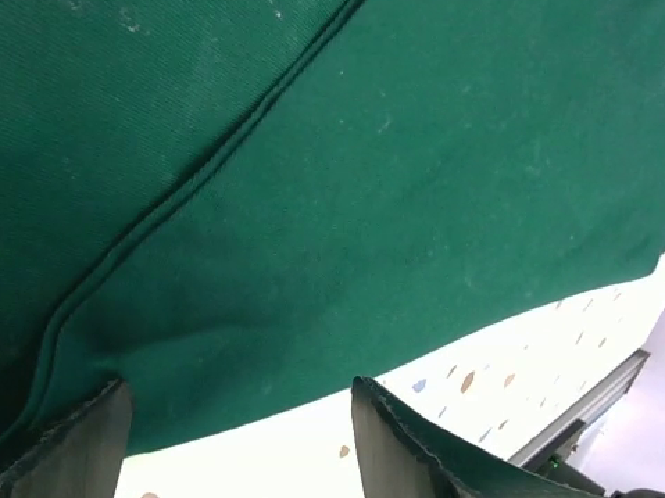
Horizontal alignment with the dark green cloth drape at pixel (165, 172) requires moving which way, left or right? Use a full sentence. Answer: With respect to the fingers, the dark green cloth drape at pixel (165, 172) is located on the left.
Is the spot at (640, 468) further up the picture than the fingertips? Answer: No.
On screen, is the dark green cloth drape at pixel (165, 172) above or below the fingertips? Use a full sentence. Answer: The dark green cloth drape at pixel (165, 172) appears above the fingertips in the shot.
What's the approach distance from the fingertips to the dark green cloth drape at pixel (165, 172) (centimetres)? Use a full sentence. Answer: The axial distance from the jaws to the dark green cloth drape at pixel (165, 172) is 2.3 cm.
